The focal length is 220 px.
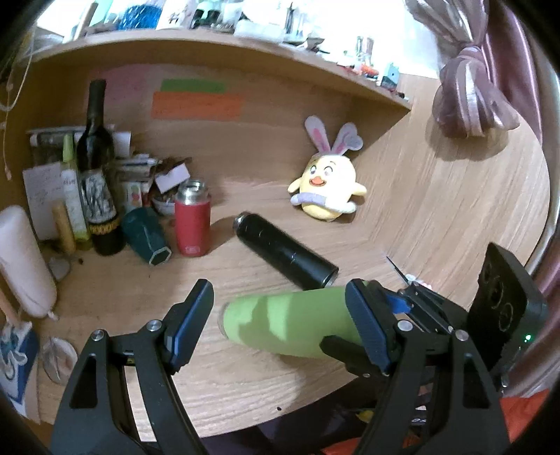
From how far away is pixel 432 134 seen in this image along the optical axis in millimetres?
347

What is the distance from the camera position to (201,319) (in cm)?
8.7

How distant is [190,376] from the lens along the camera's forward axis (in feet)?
0.612

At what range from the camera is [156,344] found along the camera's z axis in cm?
6.1

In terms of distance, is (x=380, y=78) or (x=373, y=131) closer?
(x=380, y=78)

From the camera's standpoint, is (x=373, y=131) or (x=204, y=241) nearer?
(x=204, y=241)

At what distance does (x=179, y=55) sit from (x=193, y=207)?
0.901 feet

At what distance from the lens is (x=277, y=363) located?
0.751 feet

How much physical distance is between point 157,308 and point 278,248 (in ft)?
0.697

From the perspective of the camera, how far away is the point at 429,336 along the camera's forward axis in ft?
0.208

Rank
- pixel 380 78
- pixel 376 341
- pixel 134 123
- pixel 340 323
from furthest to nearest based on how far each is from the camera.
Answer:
1. pixel 380 78
2. pixel 134 123
3. pixel 340 323
4. pixel 376 341

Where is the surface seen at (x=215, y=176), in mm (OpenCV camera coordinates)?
(-165, -129, 521)

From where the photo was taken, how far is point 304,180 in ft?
1.867

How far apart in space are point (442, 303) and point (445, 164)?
326 millimetres

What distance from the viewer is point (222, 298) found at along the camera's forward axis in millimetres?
301

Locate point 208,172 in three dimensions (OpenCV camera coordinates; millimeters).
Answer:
(-180, -137, 506)

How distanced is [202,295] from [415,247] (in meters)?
0.477

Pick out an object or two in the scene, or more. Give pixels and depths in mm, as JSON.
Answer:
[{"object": "green cup", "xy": [287, 325], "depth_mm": 156}, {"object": "tabletop", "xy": [244, 385], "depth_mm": 195}]
